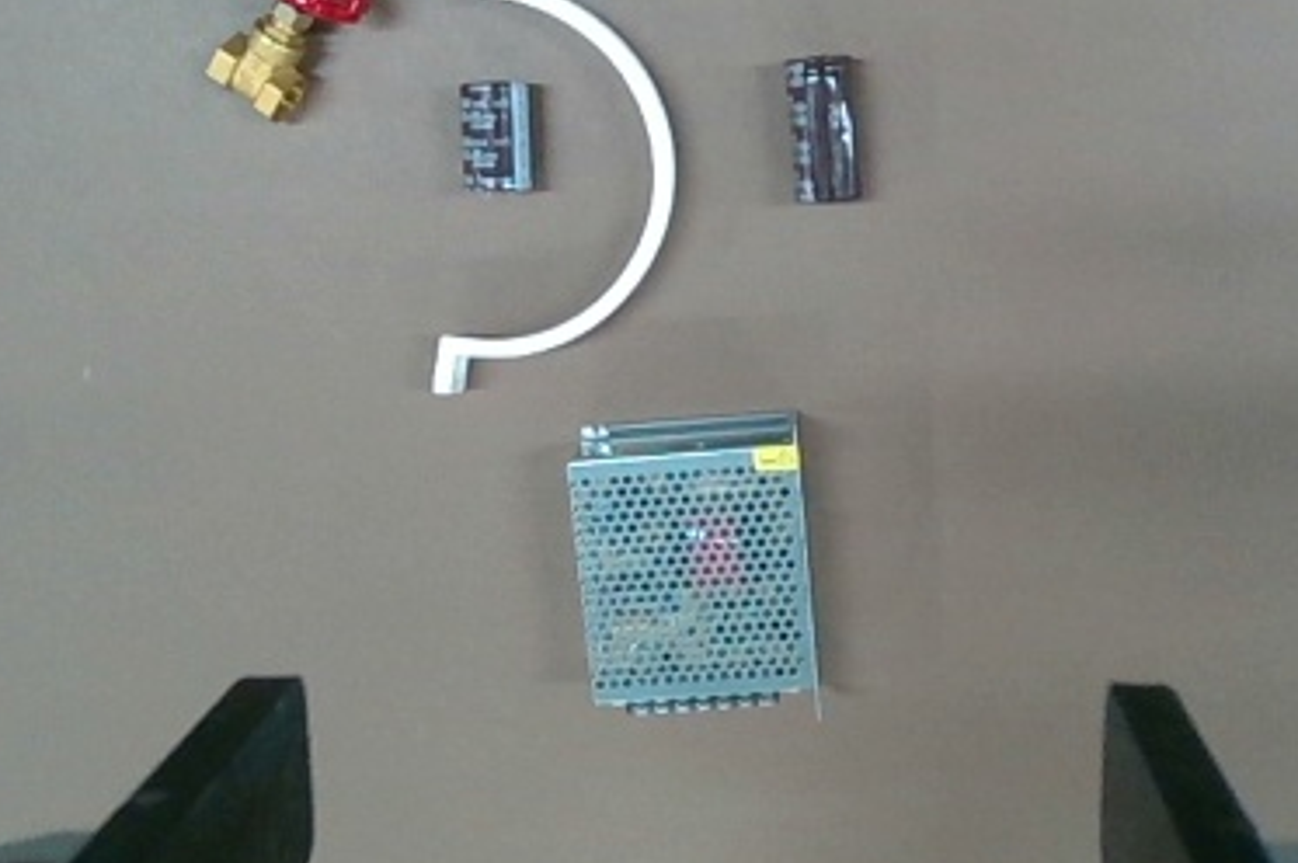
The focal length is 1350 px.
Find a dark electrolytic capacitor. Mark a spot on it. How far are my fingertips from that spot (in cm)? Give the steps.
Where the fingertips would meet: pixel (706, 757), depth ≈ 16.4 cm
Dark electrolytic capacitor: pixel (822, 85), depth ≈ 57.2 cm
Forward = object depth - fingertip depth = 57.2 - 16.4 = 40.8 cm
Right of the fingertips ≈ 2.4 cm
Down from the fingertips ≈ -13.1 cm
Distance = sqrt(forward^2 + right^2 + down^2) = sqrt(40.8^2 + 2.4^2 + (-13.1)^2) = 42.9 cm
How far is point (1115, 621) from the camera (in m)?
0.62
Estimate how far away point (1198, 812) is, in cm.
12.0
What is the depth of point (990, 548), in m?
0.61
